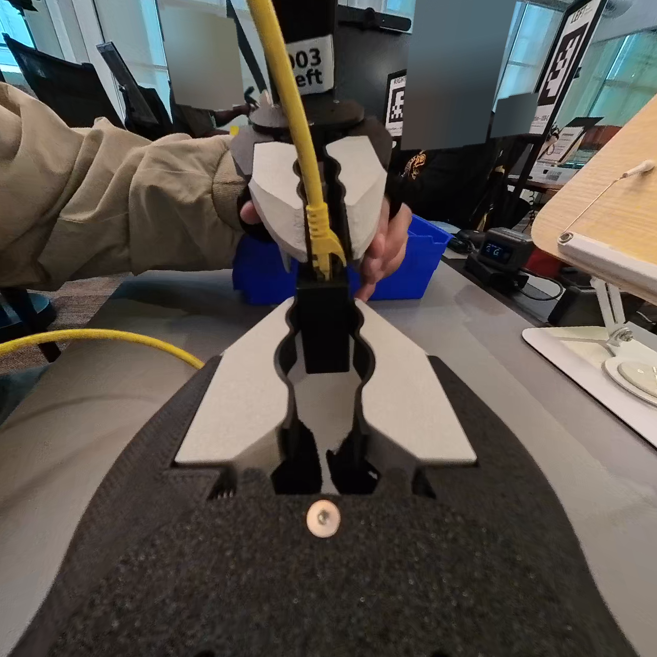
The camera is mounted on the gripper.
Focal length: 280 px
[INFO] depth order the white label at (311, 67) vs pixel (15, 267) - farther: pixel (15, 267)
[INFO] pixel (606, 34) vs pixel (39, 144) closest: pixel (39, 144)
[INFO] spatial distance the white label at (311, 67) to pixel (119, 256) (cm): 27.5
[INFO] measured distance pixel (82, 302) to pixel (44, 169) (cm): 170.7
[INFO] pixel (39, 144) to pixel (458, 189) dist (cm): 117.5
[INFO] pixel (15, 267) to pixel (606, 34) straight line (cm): 724.0
